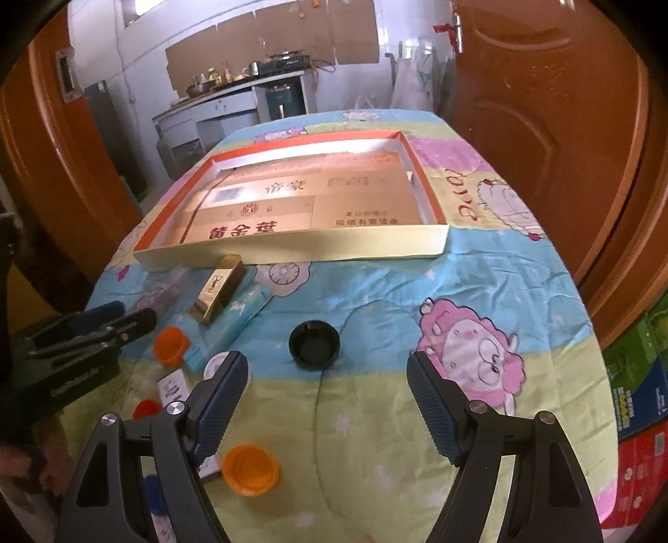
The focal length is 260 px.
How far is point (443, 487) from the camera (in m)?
0.094
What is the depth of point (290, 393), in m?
0.142
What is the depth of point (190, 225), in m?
0.268
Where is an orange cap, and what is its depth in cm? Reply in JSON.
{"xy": [249, 468], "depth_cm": 10.9}
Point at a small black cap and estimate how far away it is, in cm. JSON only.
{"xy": [314, 343], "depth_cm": 15.2}
